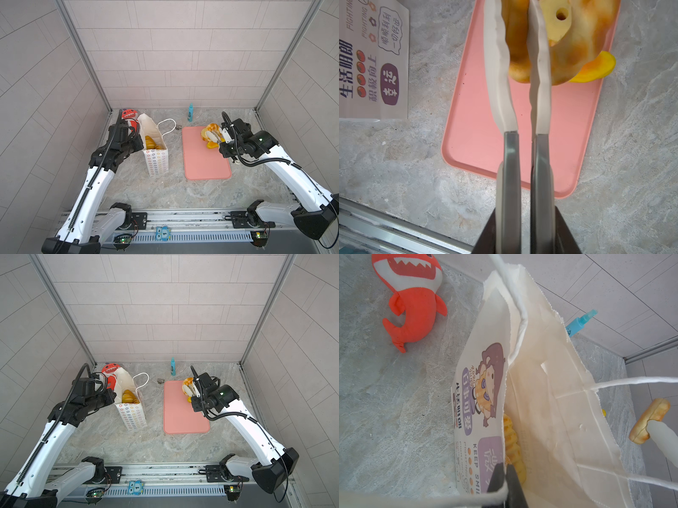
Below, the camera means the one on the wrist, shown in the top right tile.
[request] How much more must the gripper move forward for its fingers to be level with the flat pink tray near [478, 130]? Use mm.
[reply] 220 millimeters
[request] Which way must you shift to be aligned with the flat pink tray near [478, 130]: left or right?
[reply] Left
